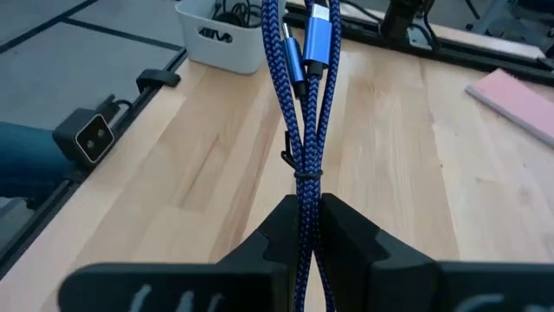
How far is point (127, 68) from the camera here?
5.600ft

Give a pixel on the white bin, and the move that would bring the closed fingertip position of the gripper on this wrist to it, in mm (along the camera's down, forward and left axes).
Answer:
[217, 39], offset (-198, 318, 102)

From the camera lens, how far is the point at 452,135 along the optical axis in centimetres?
42.9

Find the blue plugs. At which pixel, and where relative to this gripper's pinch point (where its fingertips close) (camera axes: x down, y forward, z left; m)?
(320,39), offset (-0.061, -0.007, -0.005)

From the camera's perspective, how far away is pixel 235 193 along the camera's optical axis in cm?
31.7

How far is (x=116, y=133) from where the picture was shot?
34.7 cm

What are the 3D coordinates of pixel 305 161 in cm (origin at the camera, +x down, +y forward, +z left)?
(0.2, 10.0, -1.0)

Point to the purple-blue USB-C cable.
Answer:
(303, 104)

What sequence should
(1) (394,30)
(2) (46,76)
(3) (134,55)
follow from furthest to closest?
1. (3) (134,55)
2. (2) (46,76)
3. (1) (394,30)

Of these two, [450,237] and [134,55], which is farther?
[134,55]

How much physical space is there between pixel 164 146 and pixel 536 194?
1.620ft

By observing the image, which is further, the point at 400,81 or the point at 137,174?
the point at 400,81

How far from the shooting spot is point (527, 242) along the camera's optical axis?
32.3 cm

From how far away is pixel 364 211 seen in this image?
32.3 cm

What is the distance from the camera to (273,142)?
37.3cm

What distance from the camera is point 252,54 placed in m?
0.434

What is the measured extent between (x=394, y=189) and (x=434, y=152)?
0.346ft

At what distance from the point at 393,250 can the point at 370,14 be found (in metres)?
0.687

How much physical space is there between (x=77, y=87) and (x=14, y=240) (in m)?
1.625

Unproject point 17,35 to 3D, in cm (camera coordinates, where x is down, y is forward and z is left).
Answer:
(-77.8, 177.6, 166.1)
